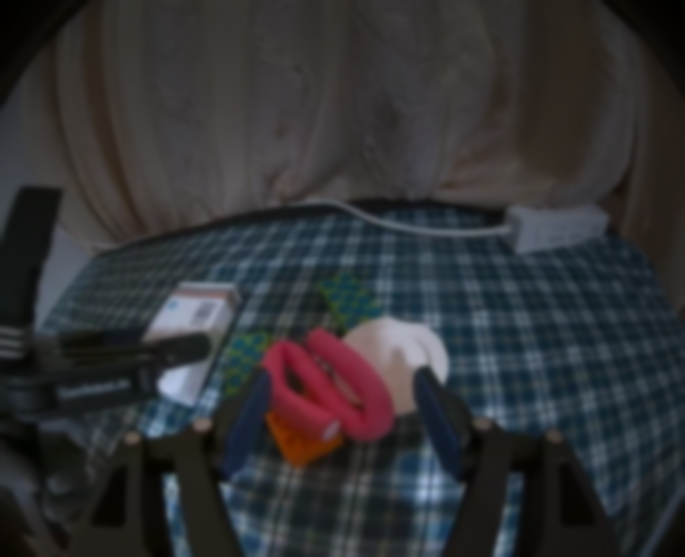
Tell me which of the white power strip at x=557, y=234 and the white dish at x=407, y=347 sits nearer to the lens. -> the white dish
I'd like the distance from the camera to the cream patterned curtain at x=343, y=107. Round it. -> 21 cm
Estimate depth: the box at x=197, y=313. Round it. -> 18 cm
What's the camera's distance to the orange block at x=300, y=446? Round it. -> 12 cm
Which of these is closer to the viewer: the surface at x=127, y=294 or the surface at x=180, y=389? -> the surface at x=180, y=389
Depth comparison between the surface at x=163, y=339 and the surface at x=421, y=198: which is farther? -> the surface at x=421, y=198
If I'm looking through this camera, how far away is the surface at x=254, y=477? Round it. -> 12 cm
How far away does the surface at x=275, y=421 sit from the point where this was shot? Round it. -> 13 cm
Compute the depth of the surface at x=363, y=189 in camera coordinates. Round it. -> 33 cm
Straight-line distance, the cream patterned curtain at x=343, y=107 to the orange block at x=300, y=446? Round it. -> 28 cm
